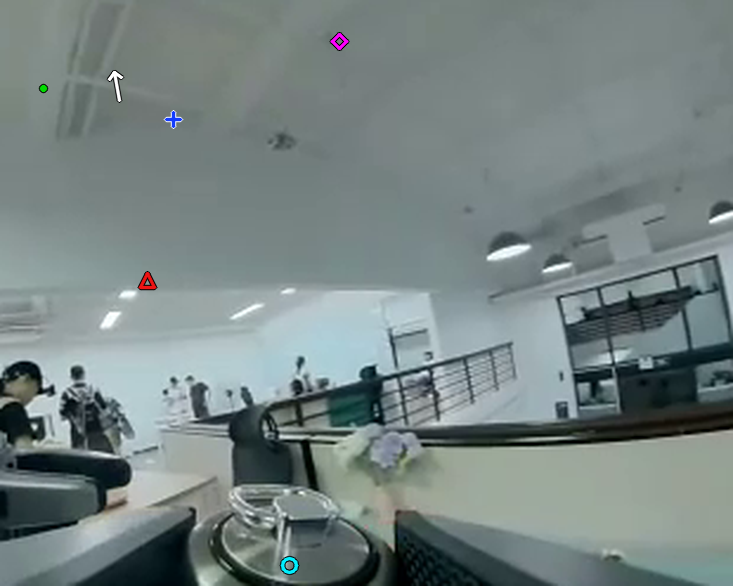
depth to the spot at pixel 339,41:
2.50m.
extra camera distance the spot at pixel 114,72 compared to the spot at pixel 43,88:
0.36m.
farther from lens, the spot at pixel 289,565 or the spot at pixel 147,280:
The spot at pixel 147,280.
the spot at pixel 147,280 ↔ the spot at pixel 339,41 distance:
2.38m.
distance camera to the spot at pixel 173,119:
2.66m.
